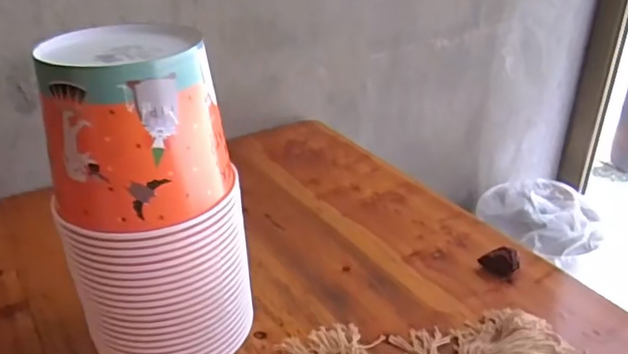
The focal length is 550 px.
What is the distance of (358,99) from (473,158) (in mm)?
451

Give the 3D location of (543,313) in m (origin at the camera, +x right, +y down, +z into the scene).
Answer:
(0.252, 0.149, 0.601)

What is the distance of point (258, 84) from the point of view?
0.972 meters

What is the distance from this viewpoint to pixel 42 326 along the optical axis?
0.584 metres

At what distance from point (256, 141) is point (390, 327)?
478mm

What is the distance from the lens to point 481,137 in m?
1.365

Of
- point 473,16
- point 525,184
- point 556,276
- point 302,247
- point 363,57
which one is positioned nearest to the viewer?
point 556,276

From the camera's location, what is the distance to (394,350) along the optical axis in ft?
1.786

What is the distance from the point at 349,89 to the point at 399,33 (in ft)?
0.556

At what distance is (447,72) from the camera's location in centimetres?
119.3

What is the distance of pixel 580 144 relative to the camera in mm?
1536

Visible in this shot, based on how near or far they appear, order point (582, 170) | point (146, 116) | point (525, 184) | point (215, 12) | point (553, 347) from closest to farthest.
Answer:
point (146, 116), point (553, 347), point (215, 12), point (525, 184), point (582, 170)

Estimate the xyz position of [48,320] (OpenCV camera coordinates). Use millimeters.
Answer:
(-286, 155, 591)

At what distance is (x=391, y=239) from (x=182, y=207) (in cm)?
33.8

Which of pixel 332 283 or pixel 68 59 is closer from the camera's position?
pixel 68 59

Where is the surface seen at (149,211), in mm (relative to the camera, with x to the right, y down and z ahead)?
(-130, 28, 434)

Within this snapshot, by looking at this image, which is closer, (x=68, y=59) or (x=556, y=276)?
(x=68, y=59)

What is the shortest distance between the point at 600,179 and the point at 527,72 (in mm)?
1518

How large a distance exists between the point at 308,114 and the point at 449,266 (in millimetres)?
469

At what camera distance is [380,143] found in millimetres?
1182

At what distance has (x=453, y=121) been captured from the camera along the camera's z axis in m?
1.278

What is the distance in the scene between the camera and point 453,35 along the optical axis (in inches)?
45.83

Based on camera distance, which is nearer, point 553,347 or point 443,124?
point 553,347
